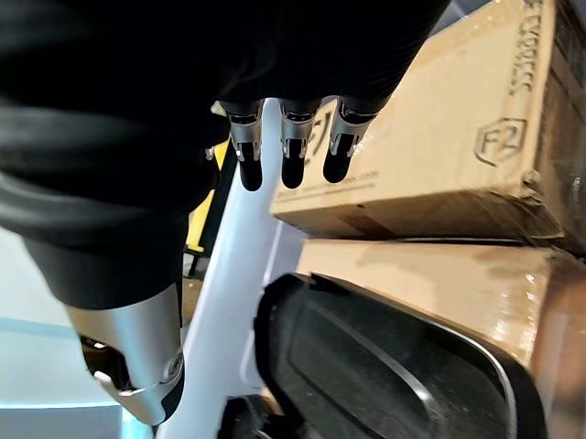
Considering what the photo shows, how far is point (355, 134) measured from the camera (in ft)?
0.44

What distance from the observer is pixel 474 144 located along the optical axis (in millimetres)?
240

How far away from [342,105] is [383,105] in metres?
0.02

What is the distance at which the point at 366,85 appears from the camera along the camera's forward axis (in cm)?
7.8

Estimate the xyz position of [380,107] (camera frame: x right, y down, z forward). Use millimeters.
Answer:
(37, -46, 106)

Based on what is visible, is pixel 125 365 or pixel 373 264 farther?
pixel 373 264

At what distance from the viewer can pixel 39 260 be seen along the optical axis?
0.06 m

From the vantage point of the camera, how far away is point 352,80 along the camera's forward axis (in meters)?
0.07

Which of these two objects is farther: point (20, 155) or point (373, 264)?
point (373, 264)

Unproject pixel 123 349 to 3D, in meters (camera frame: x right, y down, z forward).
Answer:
(-0.043, 0.032, 0.079)

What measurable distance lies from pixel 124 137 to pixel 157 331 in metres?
0.06

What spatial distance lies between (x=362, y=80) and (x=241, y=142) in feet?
0.27

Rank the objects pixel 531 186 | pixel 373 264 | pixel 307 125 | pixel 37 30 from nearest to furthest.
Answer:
1. pixel 37 30
2. pixel 307 125
3. pixel 531 186
4. pixel 373 264

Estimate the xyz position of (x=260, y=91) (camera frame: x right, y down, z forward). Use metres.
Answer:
(-0.005, -0.039, 0.079)

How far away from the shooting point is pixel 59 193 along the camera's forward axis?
0.173 ft

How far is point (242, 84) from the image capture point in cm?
7.4

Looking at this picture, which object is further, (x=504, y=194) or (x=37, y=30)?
(x=504, y=194)

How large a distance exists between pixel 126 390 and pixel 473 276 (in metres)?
0.29

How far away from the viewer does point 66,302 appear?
0.224ft

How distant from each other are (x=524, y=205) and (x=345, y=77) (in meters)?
0.22

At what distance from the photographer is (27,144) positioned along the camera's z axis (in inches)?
1.83

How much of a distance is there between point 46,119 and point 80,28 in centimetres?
1.5

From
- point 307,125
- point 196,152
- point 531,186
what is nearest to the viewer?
point 196,152
